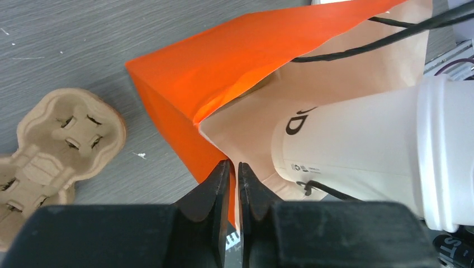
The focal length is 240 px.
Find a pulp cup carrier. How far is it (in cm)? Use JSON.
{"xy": [61, 139], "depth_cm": 33.0}
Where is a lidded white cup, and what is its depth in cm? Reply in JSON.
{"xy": [358, 144], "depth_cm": 14.1}
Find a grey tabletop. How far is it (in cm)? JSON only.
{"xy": [67, 44], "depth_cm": 35.0}
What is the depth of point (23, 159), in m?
0.291
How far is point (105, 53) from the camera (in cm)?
36.6
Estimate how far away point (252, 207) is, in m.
0.074
